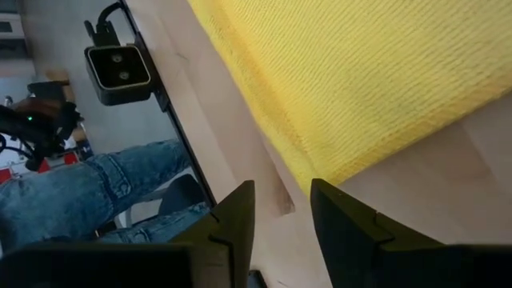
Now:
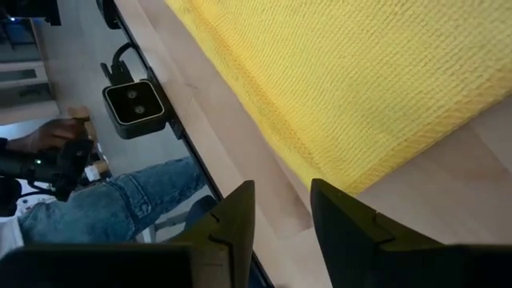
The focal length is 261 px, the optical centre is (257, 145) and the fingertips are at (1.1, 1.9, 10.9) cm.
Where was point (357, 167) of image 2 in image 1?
[344, 155]
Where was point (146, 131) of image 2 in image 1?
[130, 99]
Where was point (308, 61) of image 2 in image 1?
[308, 40]
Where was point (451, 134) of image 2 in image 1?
[443, 129]
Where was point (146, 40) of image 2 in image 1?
[136, 3]
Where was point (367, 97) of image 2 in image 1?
[364, 84]
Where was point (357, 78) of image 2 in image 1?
[356, 63]
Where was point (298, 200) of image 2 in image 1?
[279, 183]
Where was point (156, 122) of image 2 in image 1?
[140, 90]
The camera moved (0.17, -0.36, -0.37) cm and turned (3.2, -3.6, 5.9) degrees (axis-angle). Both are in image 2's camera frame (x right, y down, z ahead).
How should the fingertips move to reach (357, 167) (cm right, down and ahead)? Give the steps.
In image 1: (344, 155)
Lens distortion: small
Corrected for the turn = (344, 155) rotated by (-3.2, 3.6, -5.9) degrees = (364, 160)
Shift in x = 364 - 357 = 7 px, too small to triangulate
Depth ≈ 12.1 cm
Right of the camera = (x - centre x) × depth / focal length = (357 - 257) × 12.1 / 261 = 4.6 cm
Down from the camera = (y - centre y) × depth / focal length = (167 - 145) × 12.1 / 261 = 1.0 cm
From the fingertips = (right, down, depth) - fingertips = (4.6, 1.0, 12.1) - (1.1, 1.9, 10.9) = (3.5, -0.9, 1.2) cm
Is that point where the fingertips would close? maybe
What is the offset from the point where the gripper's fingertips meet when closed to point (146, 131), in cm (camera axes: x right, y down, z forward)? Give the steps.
In image 1: (130, 99)
Lens distortion: small
Corrected for the turn = (130, 99) rotated by (-3.2, 3.6, -5.9) degrees = (147, 127)
Shift in y = 127 - 131 = -4 px, too small to triangulate
Depth ≈ 25.3 cm
Right of the camera = (x - centre x) × depth / focal length = (146 - 257) × 25.3 / 261 = -10.8 cm
Down from the camera = (y - centre y) × depth / focal length = (131 - 145) × 25.3 / 261 = -1.4 cm
From the fingertips = (right, down, depth) - fingertips = (-10.8, -1.4, 25.3) - (1.1, 1.9, 10.9) = (-11.9, -3.3, 14.4) cm
Is that point where the fingertips would close? no
